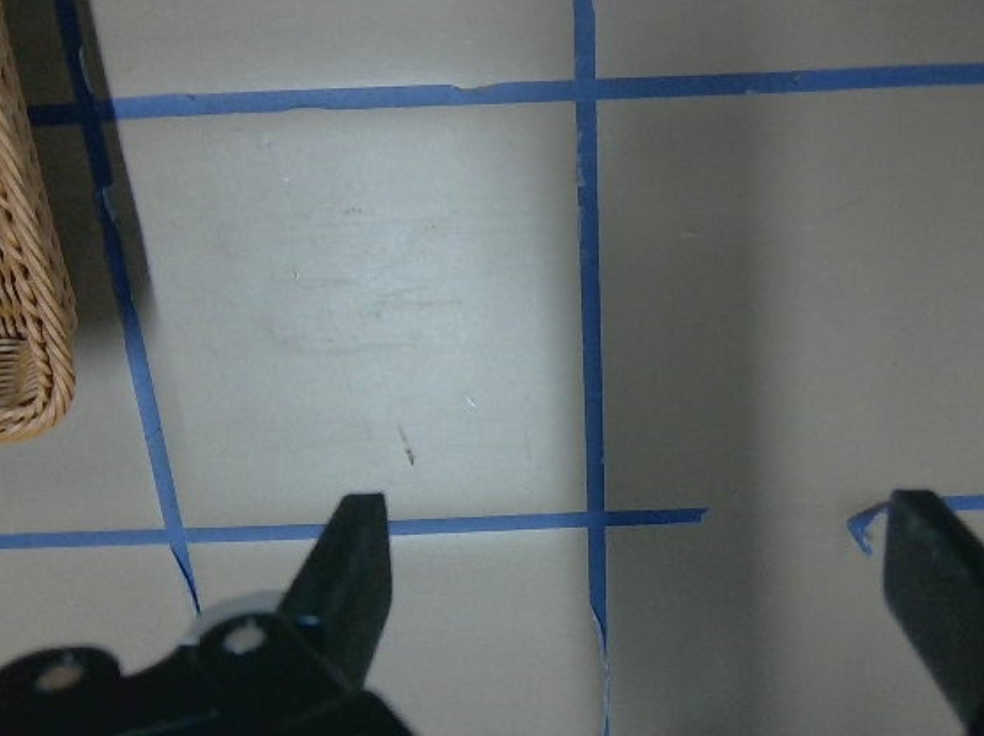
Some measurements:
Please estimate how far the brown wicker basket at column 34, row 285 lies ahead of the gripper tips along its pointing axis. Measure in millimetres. Ignoring sideways offset, the brown wicker basket is ahead of the fingertips along the tool axis by 200 mm.
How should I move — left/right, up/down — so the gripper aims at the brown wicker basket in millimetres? The sideways and vertical offset from the gripper's axis to the brown wicker basket is 252 mm to the left and 7 mm up.
